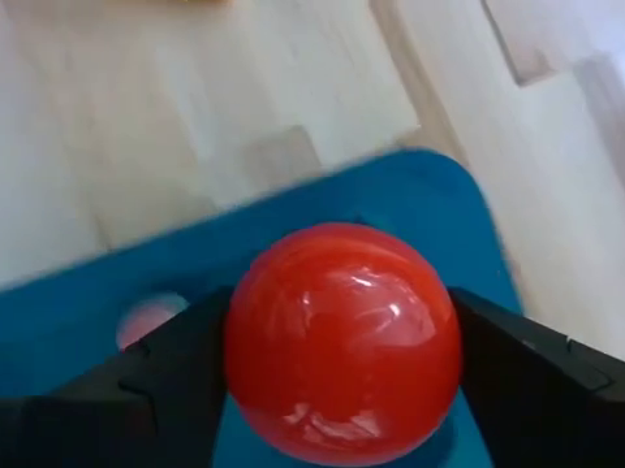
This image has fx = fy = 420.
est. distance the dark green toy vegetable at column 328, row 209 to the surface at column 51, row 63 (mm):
Not in view.
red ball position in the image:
column 343, row 341
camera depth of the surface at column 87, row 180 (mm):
163
